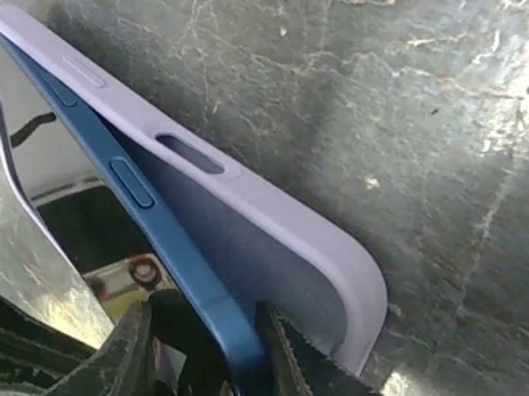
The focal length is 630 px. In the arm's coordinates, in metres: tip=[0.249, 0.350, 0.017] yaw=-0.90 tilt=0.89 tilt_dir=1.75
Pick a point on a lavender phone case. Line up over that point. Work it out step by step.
Lavender phone case: at (278, 254)
Spot straight below the gripper: (257, 292)
Error right in the picture ≈ 0.017 m
Error up in the picture ≈ 0.023 m
Picture right, in the arm's axes = (cos(yaw), sin(yaw)) = (cos(-0.90), sin(-0.90)) = (0.622, -0.783)
Picture up, in the arm's axes = (-sin(yaw), cos(yaw)) = (0.783, 0.622)
Move = error right * picture right + error up * picture up = 0.017 * (0.622, -0.783) + 0.023 * (0.783, 0.622) = (0.029, 0.001) m
Target = tip + move = (0.249, 0.350) + (0.029, 0.001) = (0.278, 0.351) m
Length of the move = sqrt(0.029^2 + 0.001^2) = 0.029 m
Lined up already (within 0.02 m)? 0.029 >= 0.02, so no
